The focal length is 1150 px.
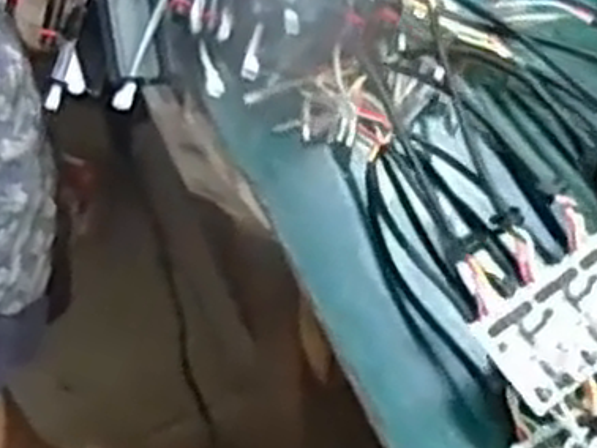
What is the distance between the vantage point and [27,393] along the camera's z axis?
1.182 metres

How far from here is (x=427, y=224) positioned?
50.6 cm

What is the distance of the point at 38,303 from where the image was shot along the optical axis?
2.369 feet

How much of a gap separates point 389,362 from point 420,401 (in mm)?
20

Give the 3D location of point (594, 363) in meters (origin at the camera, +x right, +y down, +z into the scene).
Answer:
(0.111, 0.052, 0.440)

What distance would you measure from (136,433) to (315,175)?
74.3 cm

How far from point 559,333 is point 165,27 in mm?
229

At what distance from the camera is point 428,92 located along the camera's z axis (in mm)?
524

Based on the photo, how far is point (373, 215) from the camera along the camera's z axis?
505 mm

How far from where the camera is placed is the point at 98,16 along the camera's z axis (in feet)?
1.774

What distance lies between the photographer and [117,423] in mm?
1191

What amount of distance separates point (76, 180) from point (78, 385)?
0.752 feet

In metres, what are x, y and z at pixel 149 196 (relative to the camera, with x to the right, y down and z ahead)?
(-0.154, -0.029, 1.189)

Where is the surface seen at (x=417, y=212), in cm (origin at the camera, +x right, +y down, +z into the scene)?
(5.2, -0.6, 50.9)

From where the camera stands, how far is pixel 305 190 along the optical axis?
0.509 m

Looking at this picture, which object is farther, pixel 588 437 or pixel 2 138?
pixel 2 138

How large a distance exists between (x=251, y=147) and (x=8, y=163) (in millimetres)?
143

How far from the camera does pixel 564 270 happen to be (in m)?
0.453

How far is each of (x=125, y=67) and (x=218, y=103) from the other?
4.8 cm
